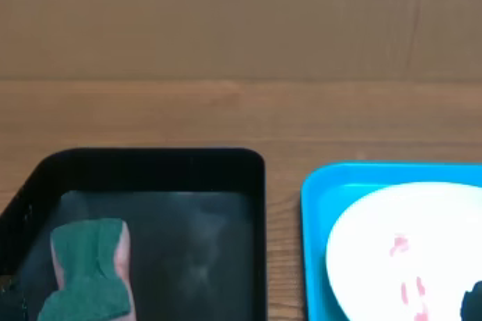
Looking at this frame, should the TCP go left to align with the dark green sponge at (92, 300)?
yes
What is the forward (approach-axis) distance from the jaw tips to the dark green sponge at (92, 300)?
about 12.5 centimeters
